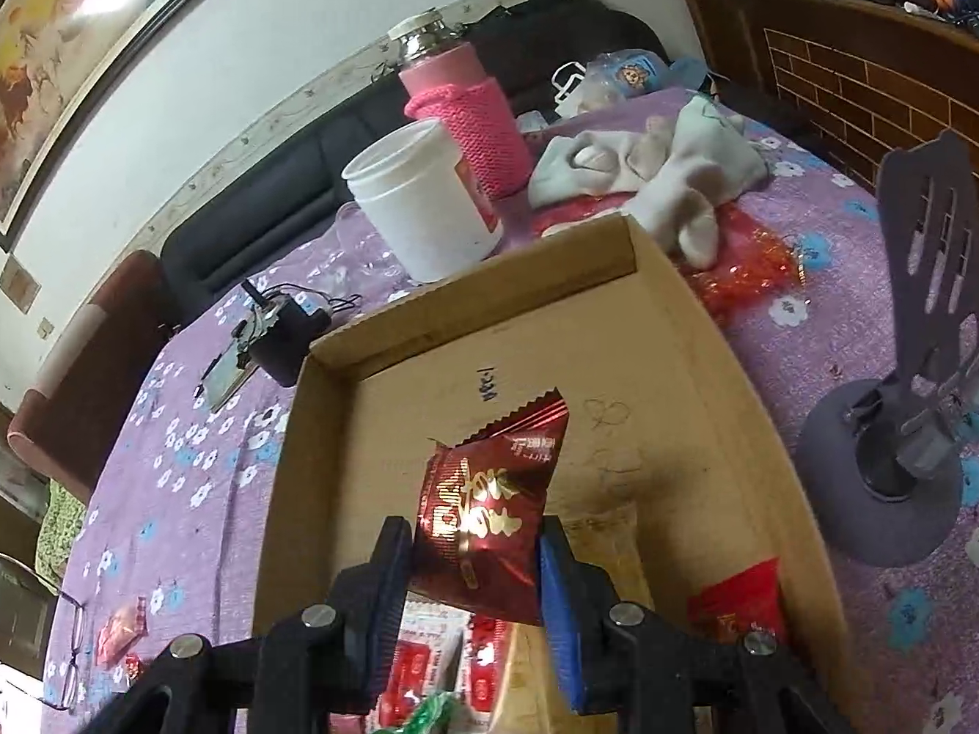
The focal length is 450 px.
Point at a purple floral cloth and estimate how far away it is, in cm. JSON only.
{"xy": [188, 491], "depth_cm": 33.3}
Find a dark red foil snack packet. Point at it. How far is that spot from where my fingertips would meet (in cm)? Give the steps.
Where the fingertips would meet: pixel (476, 534), depth ≈ 12.9 cm
Dark red foil snack packet: pixel (482, 501), depth ≈ 11.4 cm
Ahead = object depth - fingertip depth = 11.4 - 12.9 = -1.5 cm
Right of the fingertips ≈ 0.1 cm
Down from the fingertips ≈ -1.3 cm
Total distance = √(ahead² + right² + down²) = √((-1.5)² + 0.1² + (-1.3)²) = 2.0 cm
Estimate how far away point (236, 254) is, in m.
1.35
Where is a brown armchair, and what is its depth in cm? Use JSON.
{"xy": [115, 349], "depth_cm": 123.3}
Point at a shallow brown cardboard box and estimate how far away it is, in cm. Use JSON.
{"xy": [587, 312], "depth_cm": 22.9}
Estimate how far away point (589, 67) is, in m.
0.79
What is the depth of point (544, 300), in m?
0.24
